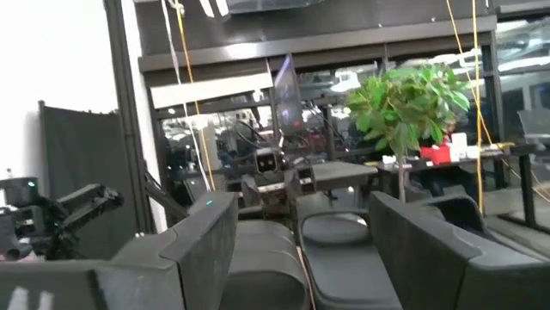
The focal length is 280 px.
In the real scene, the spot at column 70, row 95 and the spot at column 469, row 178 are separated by 430 cm, point to point.
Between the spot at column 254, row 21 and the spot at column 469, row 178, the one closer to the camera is the spot at column 469, row 178.
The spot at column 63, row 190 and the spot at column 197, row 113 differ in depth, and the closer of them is the spot at column 63, row 190.
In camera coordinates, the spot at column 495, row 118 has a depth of 352 cm.
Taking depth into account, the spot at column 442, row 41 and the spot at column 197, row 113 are 324 cm apart.
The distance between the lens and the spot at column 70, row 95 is 304 cm.
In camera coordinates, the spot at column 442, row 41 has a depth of 347 cm.
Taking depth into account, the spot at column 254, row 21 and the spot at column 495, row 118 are 327 cm apart.
